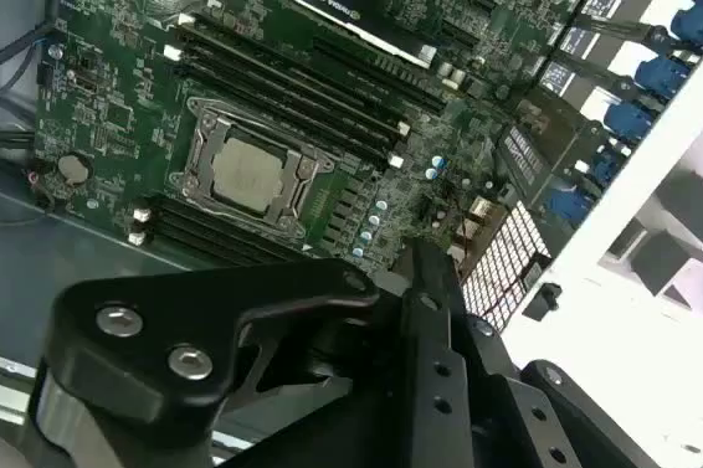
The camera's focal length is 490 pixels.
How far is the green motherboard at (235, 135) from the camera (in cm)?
33.7
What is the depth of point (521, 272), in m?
0.24
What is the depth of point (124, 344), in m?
0.07
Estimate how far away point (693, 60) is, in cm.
17.6
